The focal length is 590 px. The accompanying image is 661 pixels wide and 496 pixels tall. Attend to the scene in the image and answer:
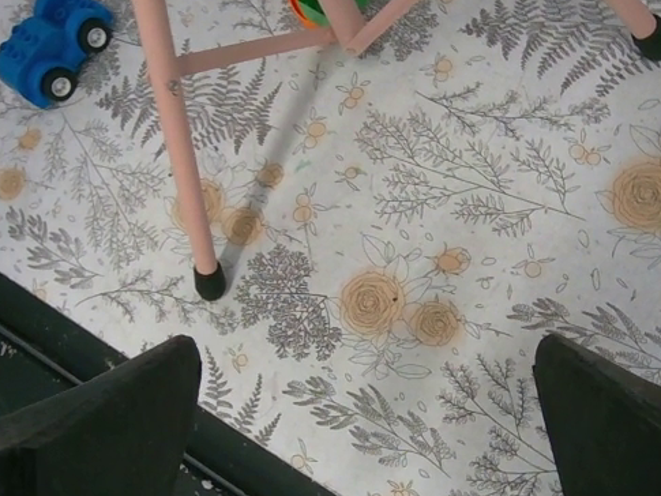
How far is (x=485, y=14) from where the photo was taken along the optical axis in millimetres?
391

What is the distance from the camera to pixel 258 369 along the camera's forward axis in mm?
371

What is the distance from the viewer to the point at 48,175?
1.559 ft

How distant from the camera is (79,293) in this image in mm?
434

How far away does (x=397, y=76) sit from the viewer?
1.311 ft

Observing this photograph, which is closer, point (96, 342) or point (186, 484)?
point (186, 484)

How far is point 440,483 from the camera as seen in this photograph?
31.7cm

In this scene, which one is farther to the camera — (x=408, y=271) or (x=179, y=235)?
(x=179, y=235)

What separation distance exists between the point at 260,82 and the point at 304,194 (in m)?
0.097

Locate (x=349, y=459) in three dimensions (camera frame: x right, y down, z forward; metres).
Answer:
(0.011, 0.123, 0.337)

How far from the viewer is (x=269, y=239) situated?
39.6 centimetres

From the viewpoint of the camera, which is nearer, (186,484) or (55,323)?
(186,484)

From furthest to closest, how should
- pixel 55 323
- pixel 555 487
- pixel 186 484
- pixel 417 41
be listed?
pixel 55 323 → pixel 417 41 → pixel 186 484 → pixel 555 487

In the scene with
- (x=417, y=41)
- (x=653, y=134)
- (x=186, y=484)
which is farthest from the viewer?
(x=417, y=41)

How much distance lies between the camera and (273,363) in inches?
14.55

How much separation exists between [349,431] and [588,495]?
244mm

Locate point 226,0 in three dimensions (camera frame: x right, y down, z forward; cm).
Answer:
(-7.9, -19.0, 46.8)

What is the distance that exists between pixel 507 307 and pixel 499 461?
0.086m

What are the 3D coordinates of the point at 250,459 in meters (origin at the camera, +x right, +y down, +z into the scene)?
(-0.049, 0.130, 0.360)

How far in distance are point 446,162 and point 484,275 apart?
0.078 meters

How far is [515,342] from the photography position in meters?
0.325

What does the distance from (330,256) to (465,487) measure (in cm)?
15.9

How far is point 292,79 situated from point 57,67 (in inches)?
7.50
